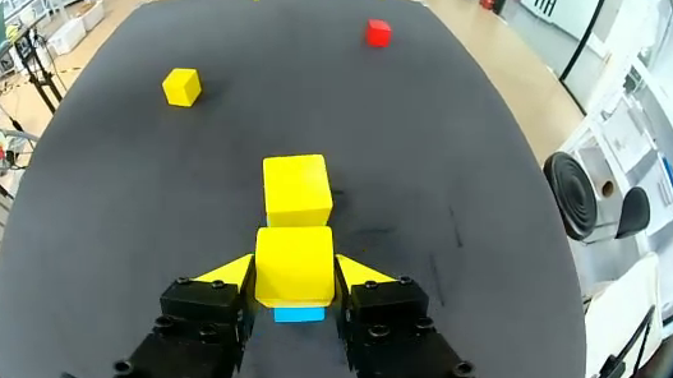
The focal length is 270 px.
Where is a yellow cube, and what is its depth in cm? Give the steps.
Pixel: (298, 189)
Endpoints: (295, 155), (300, 225)
Size in pixels = √((300 - 295)² + (225 - 155)²) = 70 px
Physical size ≈ 3.4 cm
Distance from the camera = focal length · physical size / size in pixels = 270 · 3.4 / 70 = 13.1 cm
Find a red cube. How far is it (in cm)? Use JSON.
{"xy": [379, 32], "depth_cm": 35.2}
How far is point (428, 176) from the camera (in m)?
0.240
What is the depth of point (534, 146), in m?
1.356
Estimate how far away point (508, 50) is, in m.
2.155
